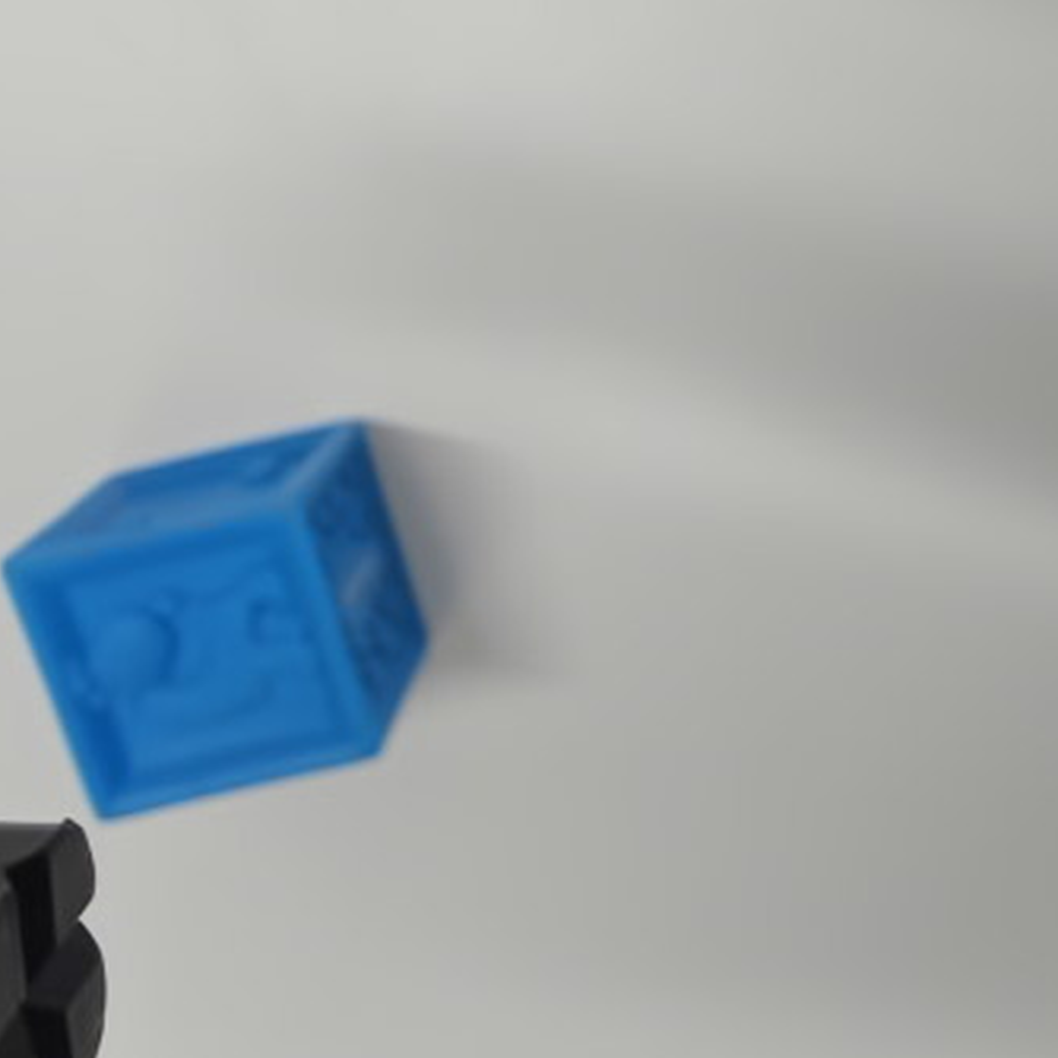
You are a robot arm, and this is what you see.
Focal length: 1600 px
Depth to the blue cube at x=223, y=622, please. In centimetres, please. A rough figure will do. About 29 centimetres.
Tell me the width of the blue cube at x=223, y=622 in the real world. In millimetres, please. About 71 millimetres.
